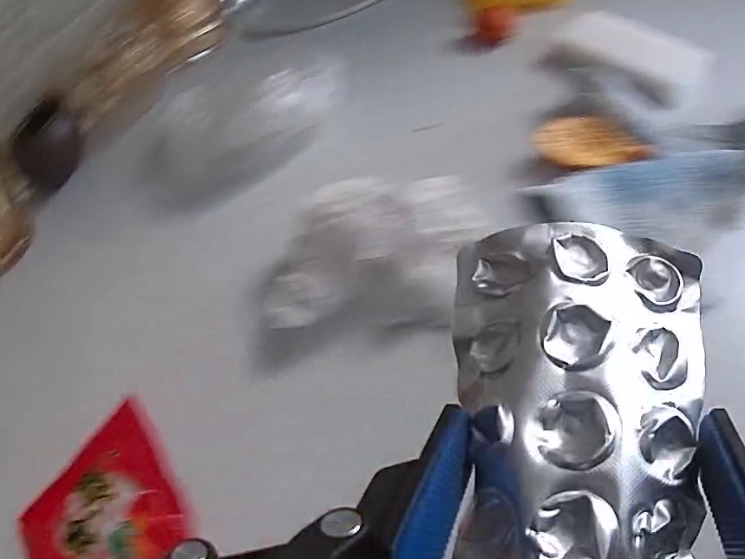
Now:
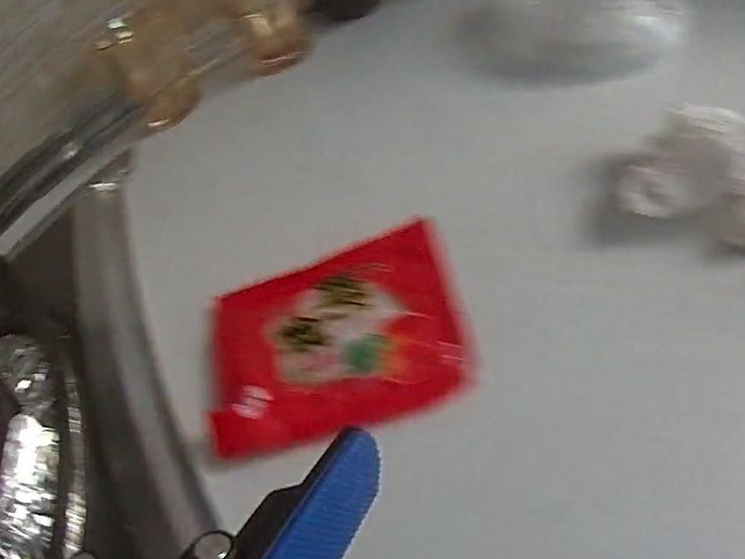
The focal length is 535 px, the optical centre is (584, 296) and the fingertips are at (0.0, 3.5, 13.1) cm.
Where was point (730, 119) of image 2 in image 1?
[360, 190]
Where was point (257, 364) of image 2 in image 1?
out of view
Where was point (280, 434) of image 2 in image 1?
out of view
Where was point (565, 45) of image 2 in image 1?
[226, 154]
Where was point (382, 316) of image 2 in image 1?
[125, 502]
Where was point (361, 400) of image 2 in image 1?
out of view
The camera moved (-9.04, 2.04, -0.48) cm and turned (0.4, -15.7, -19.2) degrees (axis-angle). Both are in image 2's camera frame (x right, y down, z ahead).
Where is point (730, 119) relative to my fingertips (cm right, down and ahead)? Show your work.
Same point in image 1: (360, 190)
Lens distortion: too large to triangulate
Estimated depth ≈ 25.1 cm
Right of the camera ≈ 7.3 cm
Down from the camera ≈ -8.9 cm
From the fingertips = (right, down, depth) − fingertips = (7.3, -8.9, 25.1) − (0.0, 3.5, 13.1) = (7.3, -12.4, 12.0) cm
Between the fingers? no
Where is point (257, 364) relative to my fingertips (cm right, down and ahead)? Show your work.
Same point in image 1: out of view, so can't triangulate
Estimated depth ≈ 19.7 cm
Right of the camera ≈ -14.0 cm
Down from the camera ≈ 2.9 cm
From the fingertips = (right, down, depth) − fingertips = (-14.0, 2.9, 19.7) − (0.0, 3.5, 13.1) = (-14.0, -0.6, 6.6) cm
Between the fingers? no
